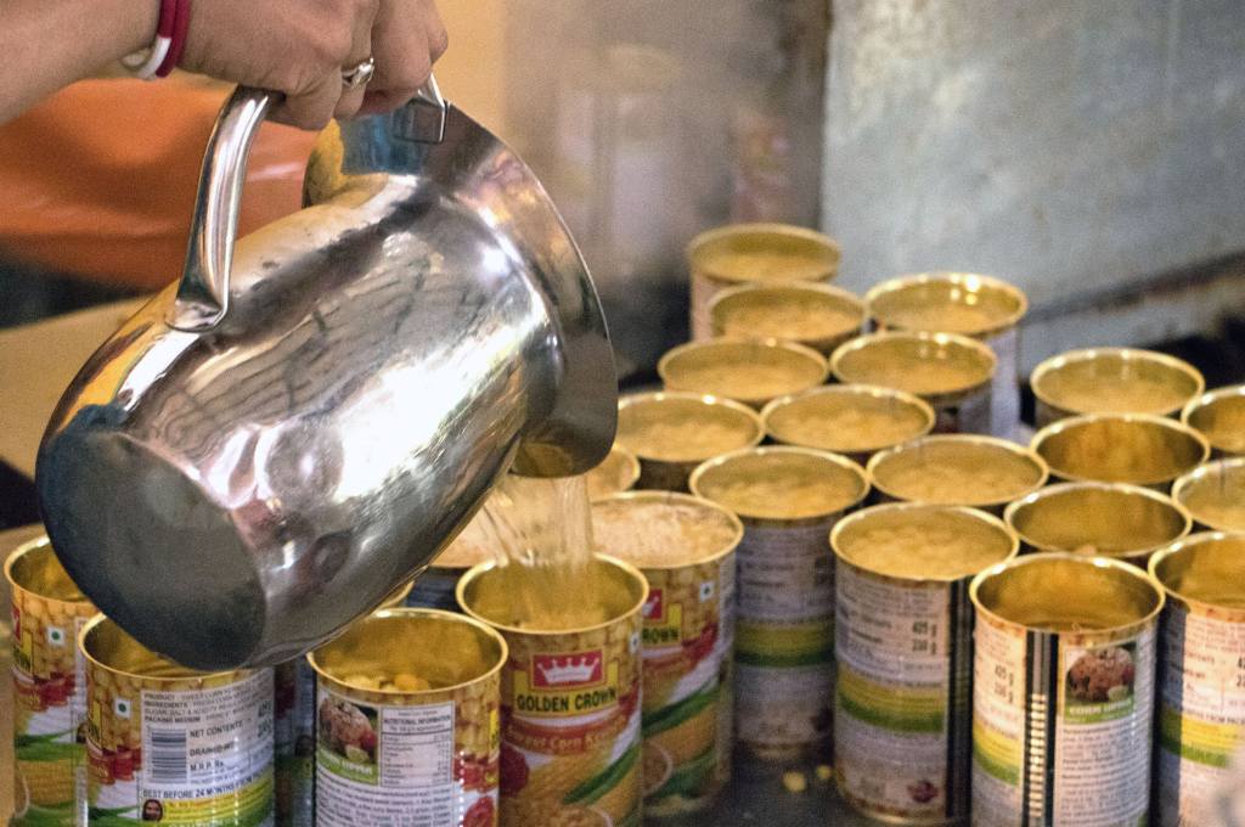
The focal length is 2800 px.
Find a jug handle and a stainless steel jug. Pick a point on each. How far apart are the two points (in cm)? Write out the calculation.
Jug handle: pixel (226, 197), depth ≈ 91.6 cm
Stainless steel jug: pixel (325, 388), depth ≈ 92.7 cm
Gap in the image plane ≈ 7.0 cm
Depth gap = 92.7 - 91.6 = 1.1 cm
Straight-line distance = √(gap in the image plane² + depth gap²) = √(7.0² + 1.1²) = 7.1 cm
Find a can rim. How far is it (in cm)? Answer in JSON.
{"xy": [418, 612], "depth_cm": 112.5}
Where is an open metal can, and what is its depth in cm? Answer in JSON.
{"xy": [680, 637], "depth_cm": 117.2}
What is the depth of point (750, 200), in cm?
166.4
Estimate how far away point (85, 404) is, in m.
0.918
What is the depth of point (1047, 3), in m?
1.709
